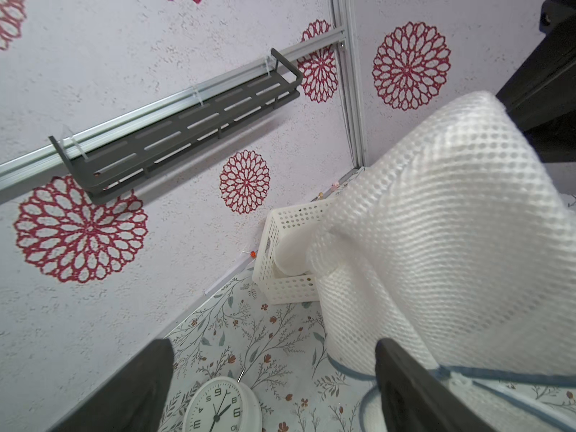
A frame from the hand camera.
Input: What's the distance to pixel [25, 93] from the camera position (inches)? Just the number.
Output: 13.9
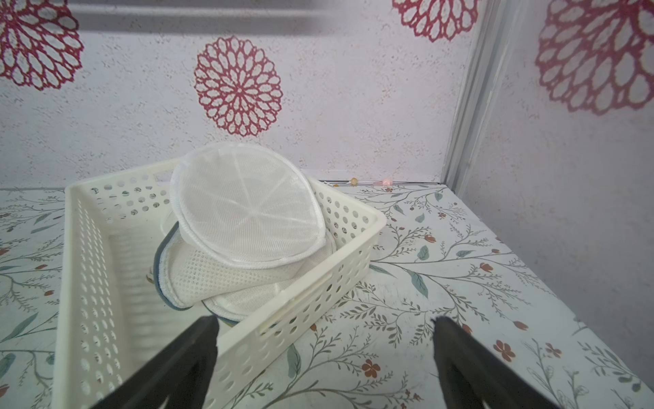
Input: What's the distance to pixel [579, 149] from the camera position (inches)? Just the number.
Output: 10.6
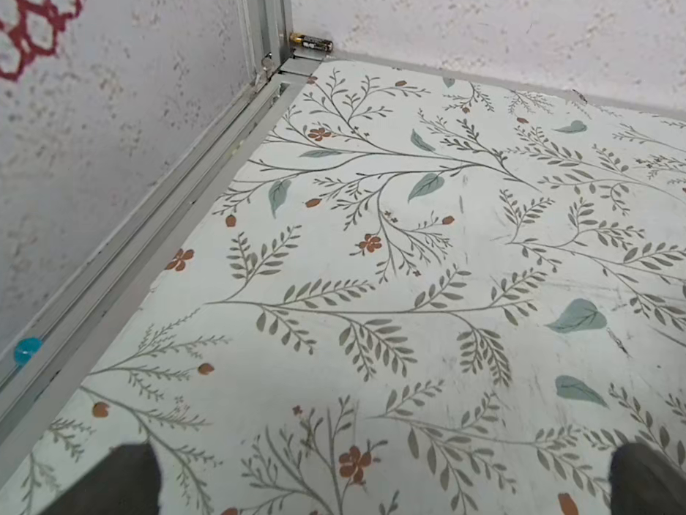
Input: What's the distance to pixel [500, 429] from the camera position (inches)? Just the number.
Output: 8.4
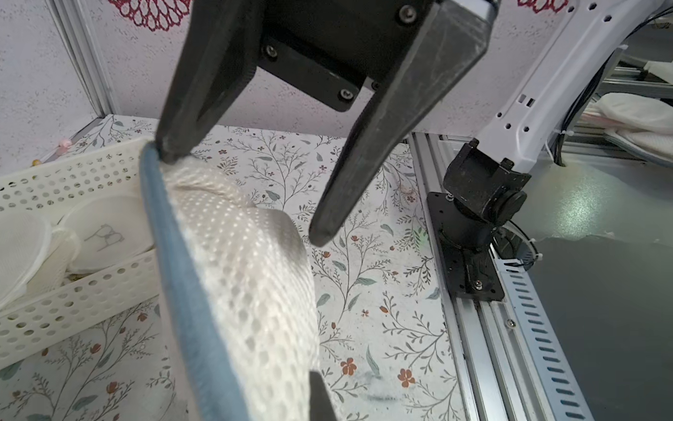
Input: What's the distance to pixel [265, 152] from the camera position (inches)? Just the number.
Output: 25.2
